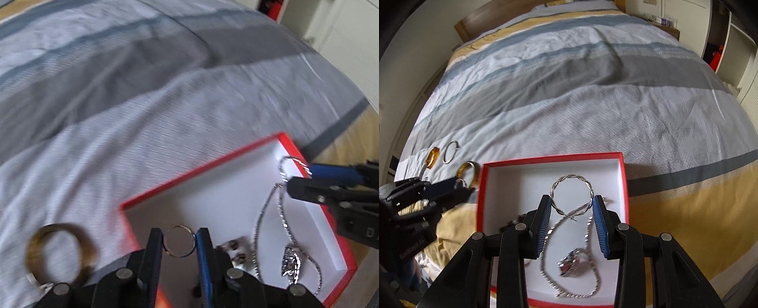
camera-to-spot at (113, 70) distance: 30.3 centimetres
depth at the spot at (98, 25): 40.5 centimetres
farther from camera (the spot at (74, 35) vs the spot at (153, 113)): the spot at (74, 35)
the spot at (253, 26) distance to camera: 48.0 centimetres
the spot at (351, 234) camera depth: 8.1 centimetres
the spot at (290, 106) z-depth: 31.4 centimetres
range the spot at (253, 26) to the spot at (290, 106): 31.9 centimetres
